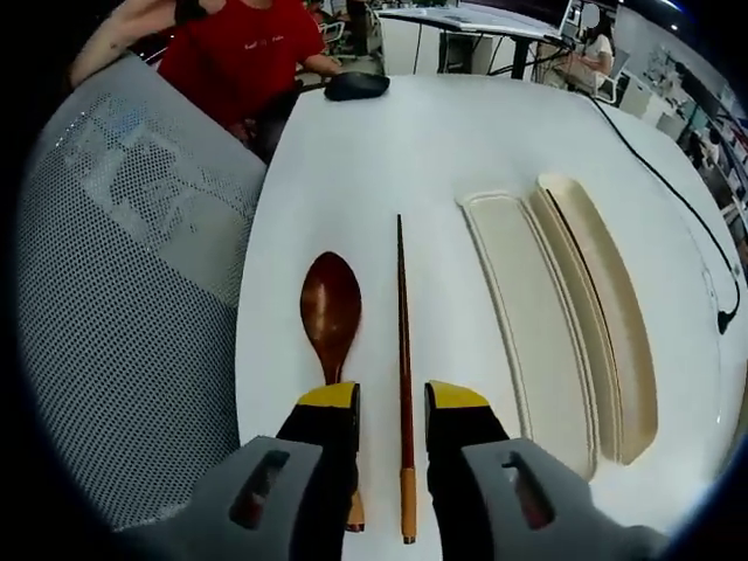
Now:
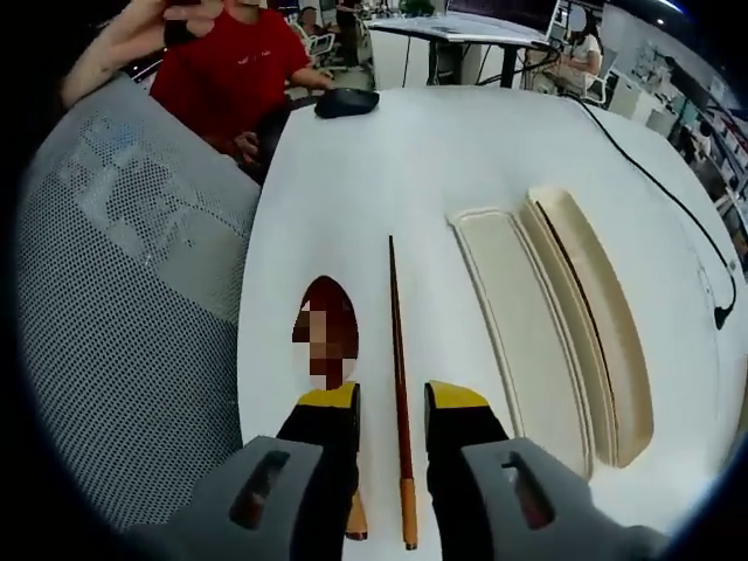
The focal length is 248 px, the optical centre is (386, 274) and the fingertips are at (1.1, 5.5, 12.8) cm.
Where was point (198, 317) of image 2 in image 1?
[199, 299]
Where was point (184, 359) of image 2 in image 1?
[181, 345]
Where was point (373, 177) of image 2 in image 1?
[381, 158]
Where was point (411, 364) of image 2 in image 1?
[416, 351]
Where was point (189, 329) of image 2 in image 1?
[189, 312]
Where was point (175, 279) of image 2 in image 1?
[177, 261]
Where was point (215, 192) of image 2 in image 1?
[222, 174]
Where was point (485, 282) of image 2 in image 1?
[495, 267]
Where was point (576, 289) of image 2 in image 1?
[586, 278]
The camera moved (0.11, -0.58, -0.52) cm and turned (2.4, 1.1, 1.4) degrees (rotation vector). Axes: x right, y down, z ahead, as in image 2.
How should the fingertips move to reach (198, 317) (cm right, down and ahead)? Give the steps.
Same point in image 1: (199, 299)
Lens distortion: too large to triangulate
Estimated depth ≈ 15.8 cm
Right of the camera ≈ -15.4 cm
Down from the camera ≈ 3.5 cm
Offset = (right, down, depth) - fingertips = (-15.4, 3.5, 15.8) - (1.1, 5.5, 12.8) = (-16.5, -2.0, 3.0) cm
Between the fingers? no
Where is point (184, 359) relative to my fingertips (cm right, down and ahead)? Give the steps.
Same point in image 1: (181, 345)
Lens distortion: too large to triangulate
Estimated depth ≈ 13.5 cm
Right of the camera ≈ -15.6 cm
Down from the camera ≈ 6.6 cm
Offset = (right, down, depth) - fingertips = (-15.6, 6.6, 13.5) - (1.1, 5.5, 12.8) = (-16.7, 1.1, 0.7) cm
Between the fingers? no
